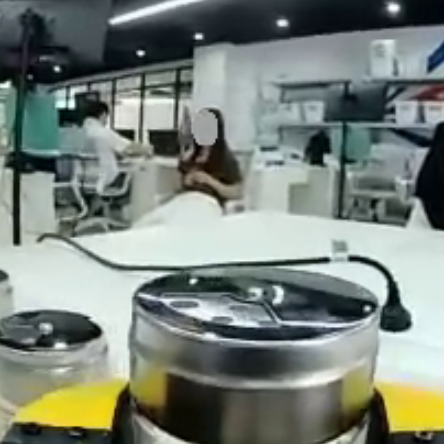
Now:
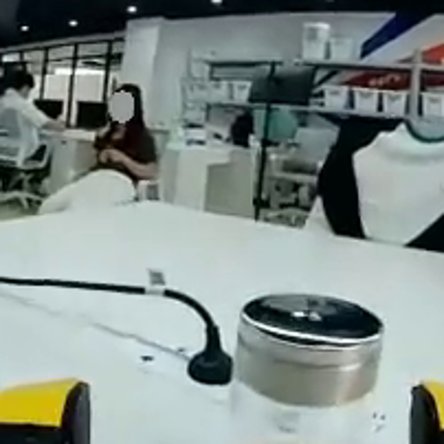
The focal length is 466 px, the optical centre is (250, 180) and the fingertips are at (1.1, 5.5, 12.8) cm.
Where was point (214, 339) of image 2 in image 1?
[394, 293]
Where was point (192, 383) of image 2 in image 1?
[379, 332]
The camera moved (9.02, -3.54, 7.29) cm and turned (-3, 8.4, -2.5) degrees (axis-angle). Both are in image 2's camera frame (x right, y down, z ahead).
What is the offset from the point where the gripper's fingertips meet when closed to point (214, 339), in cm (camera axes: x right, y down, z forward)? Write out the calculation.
Match in image 1: (394, 293)
Lens distortion: too large to triangulate
Depth ≈ 32.7 cm
Right of the camera ≈ -2.7 cm
Down from the camera ≈ 11.7 cm
Offset = (right, down, depth) - fingertips = (-2.7, 11.7, 32.7) - (1.1, 5.5, 12.8) = (-3.8, 6.2, 19.9) cm
If I closed now, would that point be between the fingertips? no
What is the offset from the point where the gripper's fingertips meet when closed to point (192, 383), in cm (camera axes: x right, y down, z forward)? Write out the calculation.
Match in image 1: (379, 332)
Lens distortion: too large to triangulate
Depth ≈ 31.9 cm
Right of the camera ≈ -4.3 cm
Down from the camera ≈ 15.1 cm
Offset = (right, down, depth) - fingertips = (-4.3, 15.1, 31.9) - (1.1, 5.5, 12.8) = (-5.4, 9.6, 19.1) cm
If I closed now, would that point be between the fingertips? no
